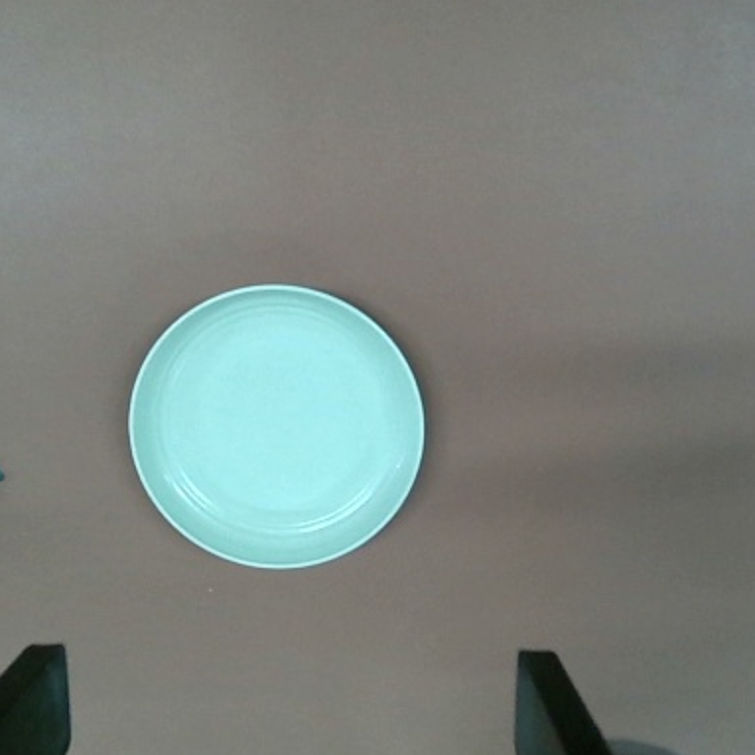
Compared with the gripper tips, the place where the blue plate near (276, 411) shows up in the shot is higher.
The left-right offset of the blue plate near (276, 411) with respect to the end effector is 4 cm left.
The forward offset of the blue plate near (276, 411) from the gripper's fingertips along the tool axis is 37 cm.
